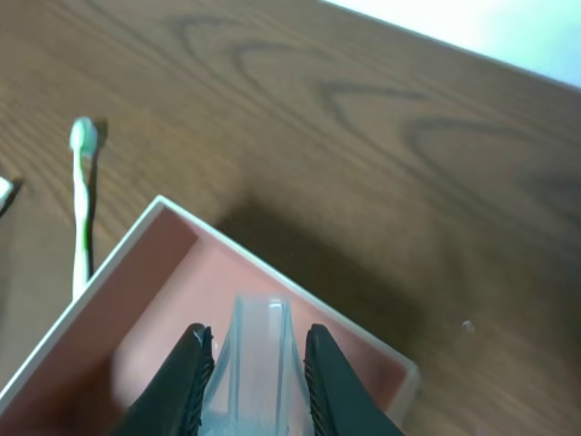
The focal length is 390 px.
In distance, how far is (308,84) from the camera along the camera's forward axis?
0.394 metres

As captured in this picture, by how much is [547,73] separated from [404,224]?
0.187 m

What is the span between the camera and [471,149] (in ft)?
1.158

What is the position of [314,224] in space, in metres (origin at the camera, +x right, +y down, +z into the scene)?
(0.019, 0.006, 0.342)

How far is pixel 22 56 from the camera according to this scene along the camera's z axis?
17.79 inches

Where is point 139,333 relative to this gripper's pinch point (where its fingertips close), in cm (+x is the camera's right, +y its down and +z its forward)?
(-11.6, 6.2, 22.1)

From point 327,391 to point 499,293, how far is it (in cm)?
29.1

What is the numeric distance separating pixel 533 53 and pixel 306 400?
39.2 centimetres

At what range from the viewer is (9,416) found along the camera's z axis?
222mm

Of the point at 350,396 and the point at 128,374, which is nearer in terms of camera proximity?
the point at 350,396

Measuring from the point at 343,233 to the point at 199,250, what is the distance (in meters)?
0.124

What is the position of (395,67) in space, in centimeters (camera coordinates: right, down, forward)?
(10.1, -14.7, 39.1)

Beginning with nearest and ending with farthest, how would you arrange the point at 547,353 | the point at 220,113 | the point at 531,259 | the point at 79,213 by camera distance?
1. the point at 547,353
2. the point at 531,259
3. the point at 79,213
4. the point at 220,113

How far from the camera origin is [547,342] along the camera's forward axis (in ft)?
0.970

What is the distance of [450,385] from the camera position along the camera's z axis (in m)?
0.291

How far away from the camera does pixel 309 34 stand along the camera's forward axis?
16.36 inches

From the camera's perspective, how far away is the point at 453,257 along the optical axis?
1.058ft

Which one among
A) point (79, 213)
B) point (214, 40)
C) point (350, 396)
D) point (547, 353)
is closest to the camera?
point (350, 396)

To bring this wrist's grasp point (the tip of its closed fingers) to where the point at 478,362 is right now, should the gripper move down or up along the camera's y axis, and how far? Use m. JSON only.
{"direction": "down", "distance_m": 0.070}

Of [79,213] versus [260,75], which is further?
[260,75]

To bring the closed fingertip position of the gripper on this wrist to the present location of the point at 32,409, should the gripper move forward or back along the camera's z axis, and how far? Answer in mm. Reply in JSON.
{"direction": "forward", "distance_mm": 148}

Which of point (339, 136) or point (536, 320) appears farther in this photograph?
point (339, 136)

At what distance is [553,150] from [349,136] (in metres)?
0.168

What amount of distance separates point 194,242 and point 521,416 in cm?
27.0

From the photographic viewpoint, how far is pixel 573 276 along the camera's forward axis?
1.017 feet

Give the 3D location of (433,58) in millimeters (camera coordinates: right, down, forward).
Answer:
(137, -153, 389)

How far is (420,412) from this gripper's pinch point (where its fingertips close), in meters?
0.240
